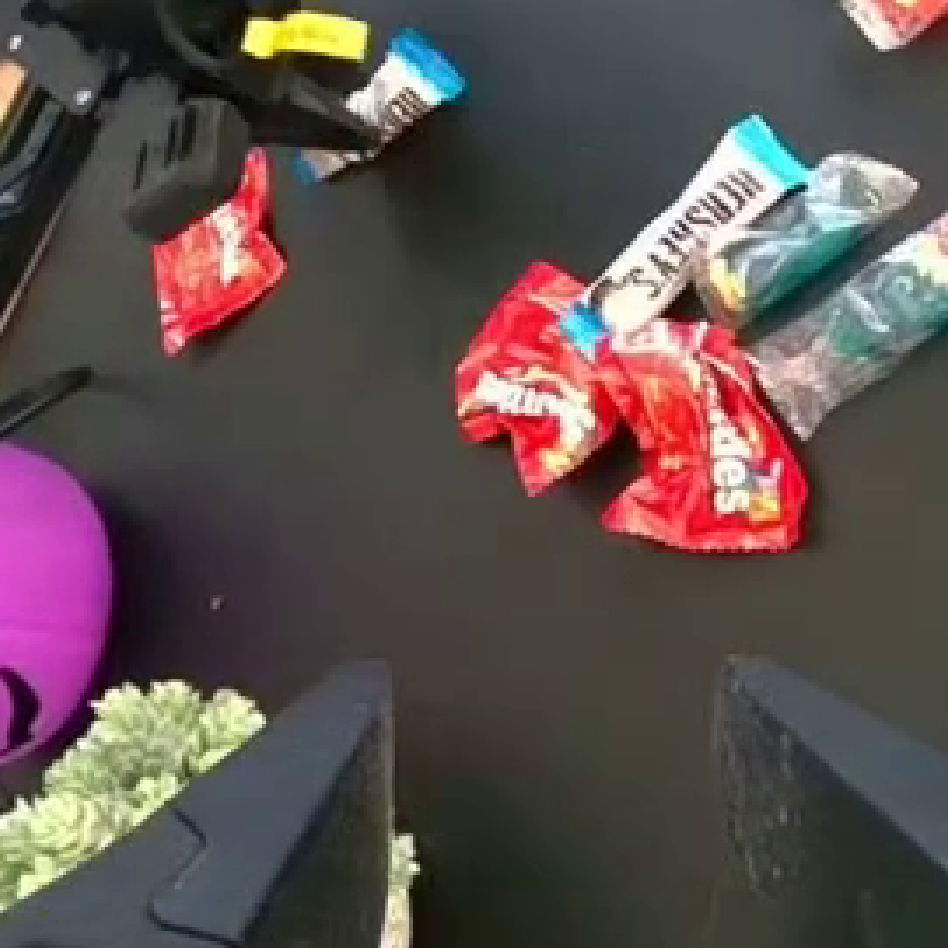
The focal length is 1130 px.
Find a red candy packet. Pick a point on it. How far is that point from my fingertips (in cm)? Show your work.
Where the fingertips would meet: at (572, 702), depth: about 10.9 cm
Red candy packet: at (715, 494), depth: about 34.3 cm
Ahead = object depth - fingertip depth = 34.3 - 10.9 = 23.4 cm
Right of the fingertips: about 6.6 cm
Down from the fingertips: about -2.3 cm
Total distance = sqrt(ahead^2 + right^2 + down^2) = sqrt(23.4^2 + 6.6^2 + (-2.3)^2) = 24.4 cm
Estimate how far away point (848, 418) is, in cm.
33.5
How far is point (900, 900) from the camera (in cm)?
7.0
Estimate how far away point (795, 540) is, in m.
0.33
